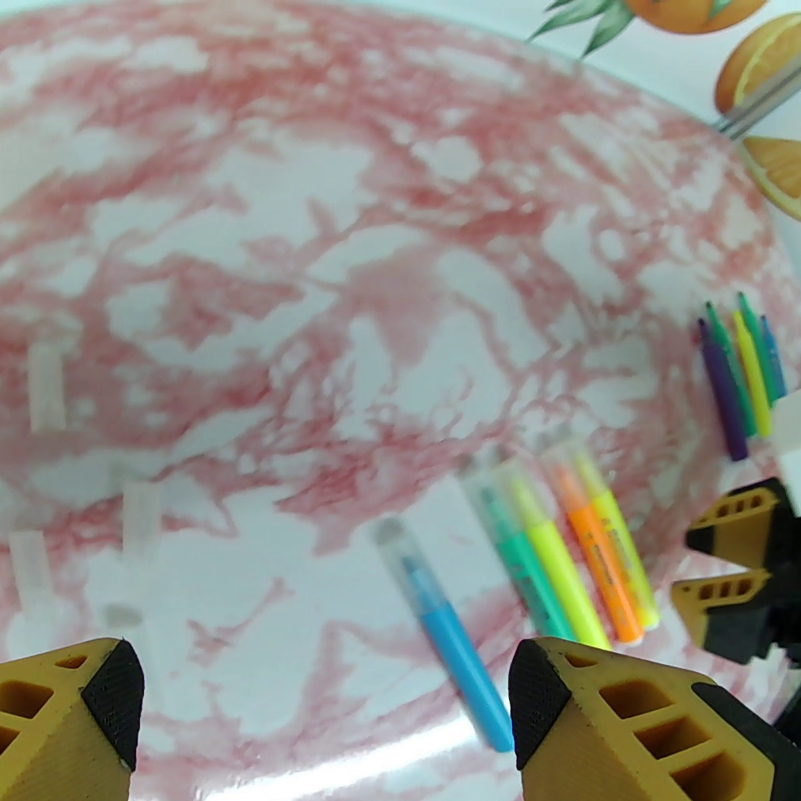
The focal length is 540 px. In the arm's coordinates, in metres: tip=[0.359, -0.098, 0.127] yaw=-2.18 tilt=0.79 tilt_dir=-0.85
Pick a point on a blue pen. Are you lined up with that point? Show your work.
Blue pen: pixel (408, 567)
Spot straight below the gripper: (225, 604)
Error right in the picture ≈ 0.080 m
Error up in the picture ≈ 0.014 m
Picture right, in the arm's axes = (cos(yaw), sin(yaw)) = (cos(-2.18), sin(-2.18)) = (-0.572, -0.820)
Picture up, in the arm's axes = (-sin(yaw), cos(yaw)) = (0.820, -0.572)
Move = error right × picture right + error up × picture up = 0.080 × (-0.572, -0.820) + 0.014 × (0.820, -0.572) = (-0.034, -0.074) m
New position = tip + move = (0.359, -0.098) + (-0.034, -0.074) = (0.325, -0.172) m
Distance to move = √((-0.034)² + (-0.074)²) = 0.081 m
Lined up (within 0.02 m)? 0.081 ≥ 0.02, so no
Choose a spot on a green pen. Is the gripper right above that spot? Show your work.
Green pen: pixel (718, 330)
Spot straight below the gripper: (225, 604)
Error right in the picture ≈ 0.375 m
Error up in the picture ≈ 0.172 m
Picture right, in the arm's axes = (cos(yaw), sin(yaw)) = (cos(-2.18), sin(-2.18)) = (-0.572, -0.820)
Picture up, in the arm's axes = (-sin(yaw), cos(yaw)) = (0.820, -0.572)
Move = error right × picture right + error up × picture up = 0.375 × (-0.572, -0.820) + 0.172 × (0.820, -0.572) = (-0.073, -0.406) m
New position = tip + move = (0.359, -0.098) + (-0.073, -0.406) = (0.286, -0.504) m
Distance to move = √((-0.073)² + (-0.406)²) = 0.413 m
Lined up (within 0.02 m)? 0.413 ≥ 0.02, so no
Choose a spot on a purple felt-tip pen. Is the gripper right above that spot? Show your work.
Purple felt-tip pen: pixel (718, 370)
Spot straight below the gripper: (225, 604)
Error right in the picture ≈ 0.358 m
Error up in the picture ≈ 0.135 m
Picture right, in the arm's axes = (cos(yaw), sin(yaw)) = (cos(-2.18), sin(-2.18)) = (-0.572, -0.820)
Picture up, in the arm's axes = (-sin(yaw), cos(yaw)) = (0.820, -0.572)
Move = error right × picture right + error up × picture up = 0.358 × (-0.572, -0.820) + 0.135 × (0.820, -0.572) = (-0.094, -0.371) m
New position = tip + move = (0.359, -0.098) + (-0.094, -0.371) = (0.265, -0.469) m
Distance to move = √((-0.094)² + (-0.371)²) = 0.383 m
Lined up (within 0.02 m)? 0.383 ≥ 0.02, so no
